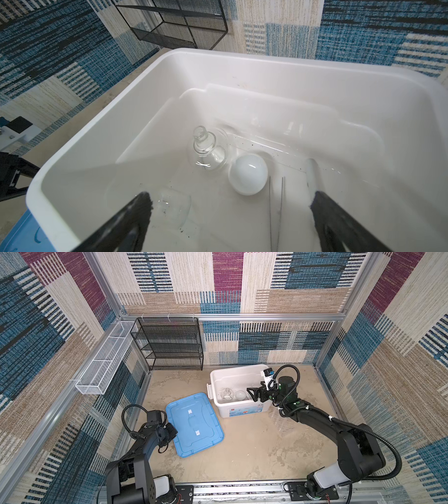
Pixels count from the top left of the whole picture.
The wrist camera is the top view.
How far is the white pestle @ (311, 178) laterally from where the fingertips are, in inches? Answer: right by 5.1 inches
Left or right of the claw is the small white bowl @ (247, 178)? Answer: right
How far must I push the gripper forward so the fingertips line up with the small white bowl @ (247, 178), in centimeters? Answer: about 14.5 centimeters
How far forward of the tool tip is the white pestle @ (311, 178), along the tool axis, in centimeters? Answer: about 12.9 centimeters
